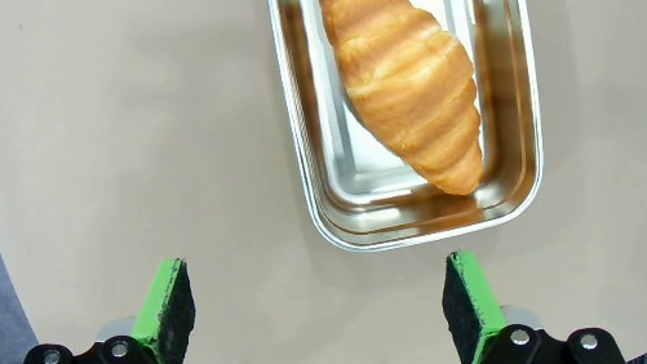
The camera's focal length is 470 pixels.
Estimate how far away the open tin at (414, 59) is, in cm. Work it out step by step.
Physical size: about 14.0 cm
Opposite edges: (282, 81), (530, 40)
Size in pixels = sqrt((530 - 282)^2 + (81 - 40)^2) = 251 px
Distance from the camera = focal length * physical size / size in pixels = 470 * 14.0 / 251 = 26.2 cm
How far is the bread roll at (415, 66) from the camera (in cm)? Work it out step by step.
Physical size: about 7.1 cm
Opposite edges: (361, 124), (449, 32)
Size in pixels = sqrt((449 - 361)^2 + (124 - 32)^2) = 127 px
Distance from the camera = focal length * physical size / size in pixels = 470 * 7.1 / 127 = 26.3 cm
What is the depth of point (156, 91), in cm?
27.9
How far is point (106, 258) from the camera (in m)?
0.30
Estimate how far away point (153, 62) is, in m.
0.28
